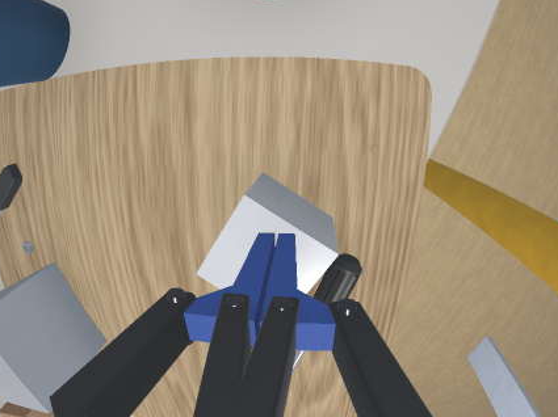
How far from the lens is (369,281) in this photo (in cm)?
16.3

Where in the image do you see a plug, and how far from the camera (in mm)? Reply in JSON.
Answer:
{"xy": [5, 189], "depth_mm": 164}

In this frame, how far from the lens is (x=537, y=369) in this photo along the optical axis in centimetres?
121.0

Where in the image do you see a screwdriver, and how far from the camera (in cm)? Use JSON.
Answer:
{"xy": [336, 285], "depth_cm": 14.7}

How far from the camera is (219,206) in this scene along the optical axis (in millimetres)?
159

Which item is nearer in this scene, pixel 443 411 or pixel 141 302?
pixel 141 302

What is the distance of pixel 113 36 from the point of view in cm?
13.7

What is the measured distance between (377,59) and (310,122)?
46 millimetres

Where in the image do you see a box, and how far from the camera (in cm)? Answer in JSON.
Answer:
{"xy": [28, 338], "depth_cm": 14.2}

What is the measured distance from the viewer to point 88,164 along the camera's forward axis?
0.530ft

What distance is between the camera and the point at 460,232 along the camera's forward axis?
1.008 m

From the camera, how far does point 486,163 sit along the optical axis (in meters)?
0.916

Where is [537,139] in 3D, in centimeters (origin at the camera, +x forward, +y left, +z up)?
(85.5, -100.1, 24.8)

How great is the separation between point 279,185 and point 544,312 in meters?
1.744

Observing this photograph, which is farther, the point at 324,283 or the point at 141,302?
the point at 141,302

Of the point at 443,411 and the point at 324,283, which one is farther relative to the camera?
the point at 443,411

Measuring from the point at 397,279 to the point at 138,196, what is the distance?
156mm

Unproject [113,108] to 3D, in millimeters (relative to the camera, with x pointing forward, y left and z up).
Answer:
(149, 95, 55)

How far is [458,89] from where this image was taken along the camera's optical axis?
12.6cm

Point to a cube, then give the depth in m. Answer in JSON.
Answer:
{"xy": [276, 218], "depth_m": 0.112}

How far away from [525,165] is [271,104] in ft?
4.005
